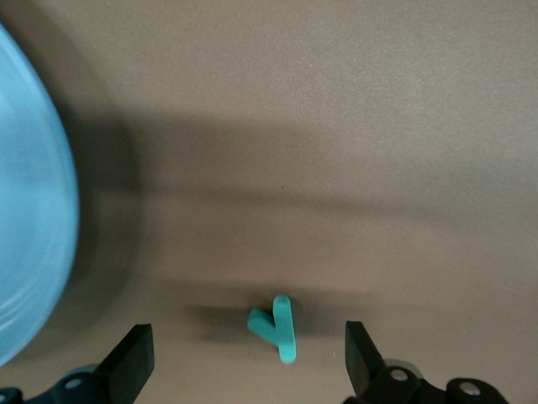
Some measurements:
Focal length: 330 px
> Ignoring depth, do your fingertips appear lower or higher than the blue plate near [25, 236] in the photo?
lower
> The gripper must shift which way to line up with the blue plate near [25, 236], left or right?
left
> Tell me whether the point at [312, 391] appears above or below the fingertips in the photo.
below
